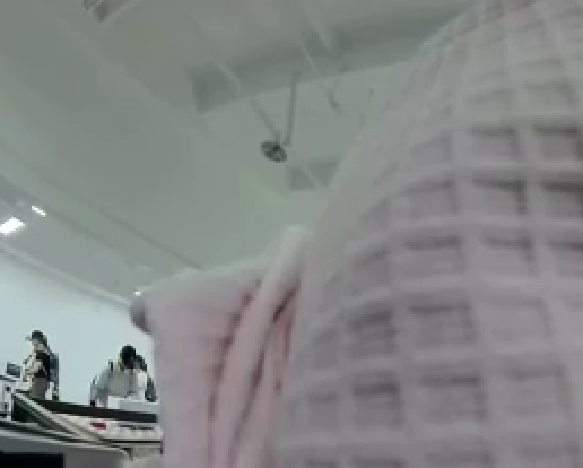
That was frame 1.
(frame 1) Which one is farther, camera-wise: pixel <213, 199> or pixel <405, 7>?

pixel <213, 199>

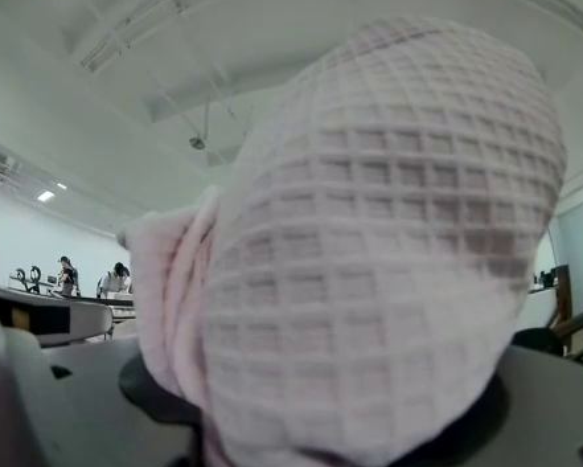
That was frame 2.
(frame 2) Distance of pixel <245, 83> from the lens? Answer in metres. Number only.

2.02

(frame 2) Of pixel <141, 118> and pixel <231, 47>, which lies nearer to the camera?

pixel <231, 47>

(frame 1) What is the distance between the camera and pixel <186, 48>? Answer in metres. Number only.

2.78

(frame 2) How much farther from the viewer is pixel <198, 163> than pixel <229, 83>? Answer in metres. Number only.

1.41

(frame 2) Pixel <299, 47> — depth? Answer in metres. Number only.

1.60

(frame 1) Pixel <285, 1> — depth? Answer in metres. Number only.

2.23

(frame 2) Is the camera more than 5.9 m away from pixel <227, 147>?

No.

